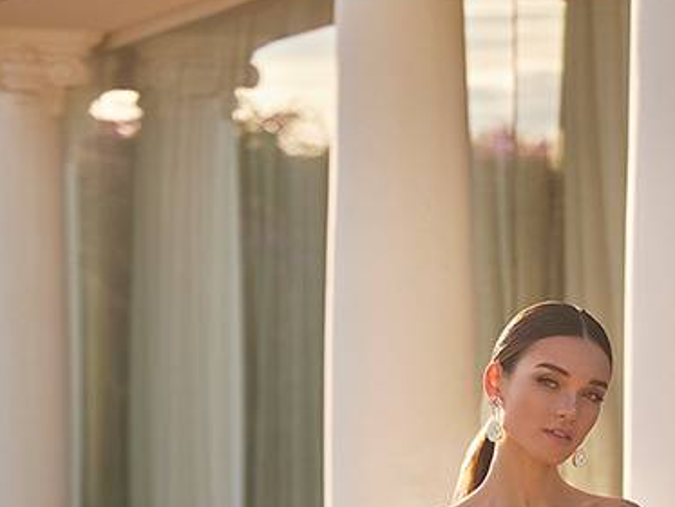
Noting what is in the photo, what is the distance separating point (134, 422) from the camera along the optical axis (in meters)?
17.5

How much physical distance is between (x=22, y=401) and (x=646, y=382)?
7684 mm

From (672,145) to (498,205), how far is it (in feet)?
11.8

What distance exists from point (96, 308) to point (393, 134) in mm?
6421

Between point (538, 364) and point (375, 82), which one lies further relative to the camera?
point (375, 82)

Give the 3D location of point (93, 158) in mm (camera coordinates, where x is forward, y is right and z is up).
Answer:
(17807, -1675, 651)

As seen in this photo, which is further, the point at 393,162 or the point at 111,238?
the point at 111,238

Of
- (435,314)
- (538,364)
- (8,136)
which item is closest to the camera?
(538,364)

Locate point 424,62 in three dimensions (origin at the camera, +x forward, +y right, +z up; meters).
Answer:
(11.90, 0.40, 0.87)

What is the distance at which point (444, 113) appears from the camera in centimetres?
1194

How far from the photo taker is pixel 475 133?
1324cm

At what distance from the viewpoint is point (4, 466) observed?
16421 millimetres

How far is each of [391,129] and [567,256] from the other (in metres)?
1.21

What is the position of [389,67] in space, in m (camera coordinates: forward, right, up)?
(11.88, 0.24, 0.85)

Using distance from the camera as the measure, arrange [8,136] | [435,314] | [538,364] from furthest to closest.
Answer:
[8,136] → [435,314] → [538,364]

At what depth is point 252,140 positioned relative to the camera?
16.0 meters

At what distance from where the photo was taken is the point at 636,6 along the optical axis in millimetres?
9701

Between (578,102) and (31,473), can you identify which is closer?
(578,102)

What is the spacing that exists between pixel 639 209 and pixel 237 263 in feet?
22.1

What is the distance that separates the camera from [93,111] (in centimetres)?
1783

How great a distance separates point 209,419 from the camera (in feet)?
53.9

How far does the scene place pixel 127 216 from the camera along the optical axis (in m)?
17.6

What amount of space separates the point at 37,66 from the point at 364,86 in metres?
5.05
